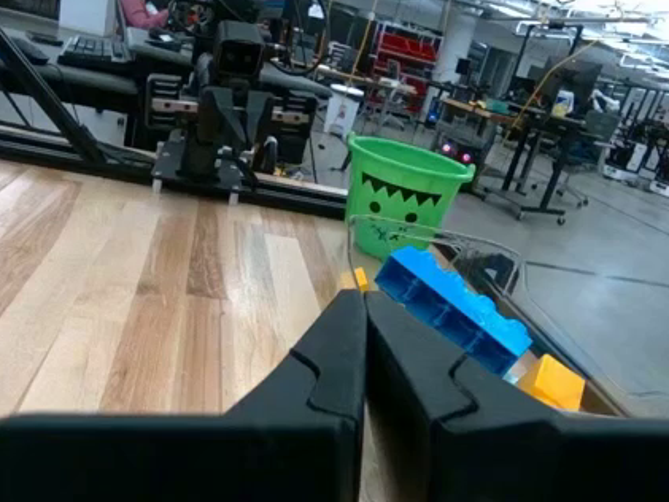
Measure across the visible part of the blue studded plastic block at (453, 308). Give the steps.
Physical span: about 12.7 cm
Endpoints: (388, 258), (517, 357)
Span in the image = sqrt((517 - 388)^2 + (357 - 258)^2) = 163 px
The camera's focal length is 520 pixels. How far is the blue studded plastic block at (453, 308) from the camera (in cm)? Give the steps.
Depth = focal length * physical span / span in the image = 520 * 12.7 / 163 = 40.5 cm
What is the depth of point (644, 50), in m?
5.622
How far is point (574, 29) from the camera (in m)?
5.593
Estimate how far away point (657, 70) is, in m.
5.667
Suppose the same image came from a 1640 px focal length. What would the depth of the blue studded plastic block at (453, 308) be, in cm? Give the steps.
Depth = focal length * physical span / span in the image = 1640 * 12.7 / 163 = 127.8 cm
